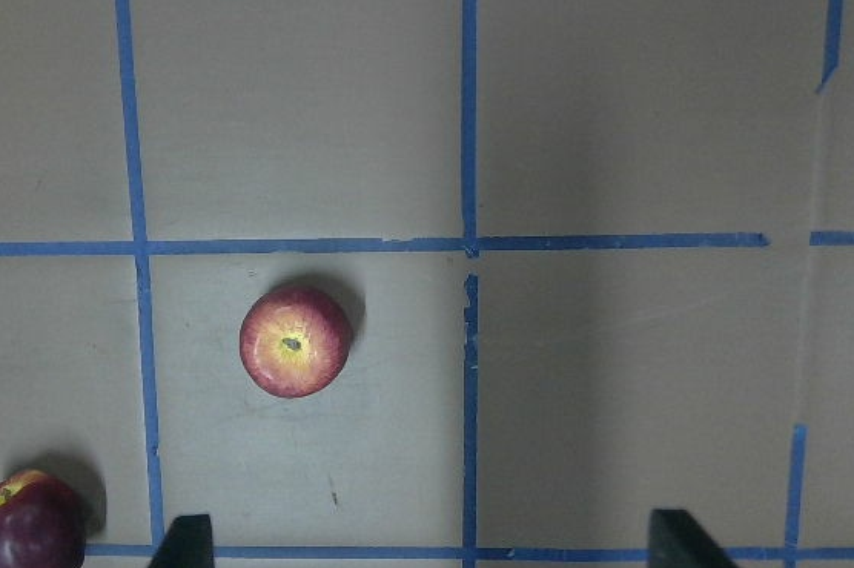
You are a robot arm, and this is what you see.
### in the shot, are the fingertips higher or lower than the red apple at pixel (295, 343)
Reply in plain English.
In the shot, the fingertips appear lower than the red apple at pixel (295, 343).

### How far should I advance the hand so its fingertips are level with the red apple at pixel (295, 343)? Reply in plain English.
Looks like 11.9 in.

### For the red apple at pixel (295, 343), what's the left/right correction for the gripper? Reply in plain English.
2.5 in left or so.

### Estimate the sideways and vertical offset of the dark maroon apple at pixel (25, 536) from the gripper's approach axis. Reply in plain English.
The gripper should go 10.0 in left and 6.4 in down.

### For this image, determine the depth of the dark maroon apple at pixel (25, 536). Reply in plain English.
About 19.3 in.

